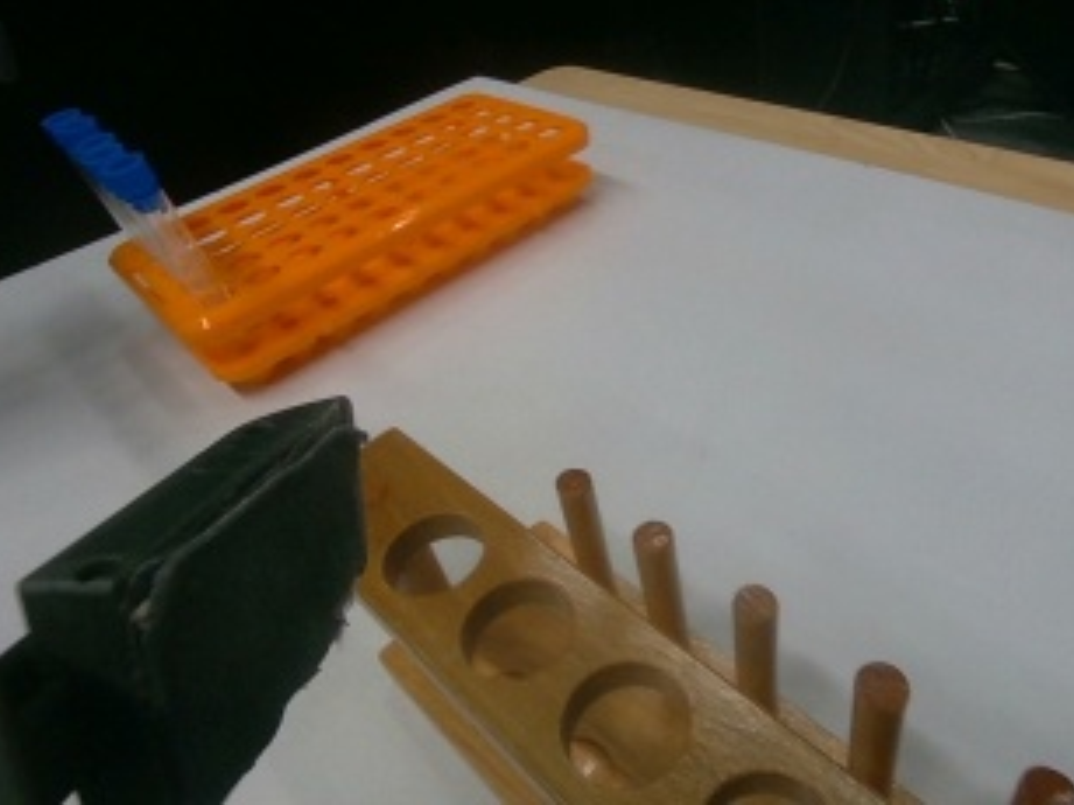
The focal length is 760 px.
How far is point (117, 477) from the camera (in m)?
0.33
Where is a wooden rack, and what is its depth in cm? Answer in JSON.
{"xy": [613, 677], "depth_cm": 14.3}
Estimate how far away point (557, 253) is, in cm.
42.8
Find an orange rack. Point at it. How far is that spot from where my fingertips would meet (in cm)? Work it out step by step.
Where the fingertips would meet: pixel (712, 428), depth ≈ 11.2 cm
Orange rack: pixel (369, 218), depth ≈ 39.1 cm
Ahead = object depth - fingertip depth = 39.1 - 11.2 = 27.9 cm
Right of the fingertips ≈ -15.5 cm
Down from the fingertips ≈ -9.2 cm
Distance = √(ahead² + right² + down²) = √(27.9² + (-15.5)² + (-9.2)²) = 33.2 cm
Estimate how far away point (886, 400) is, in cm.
30.6
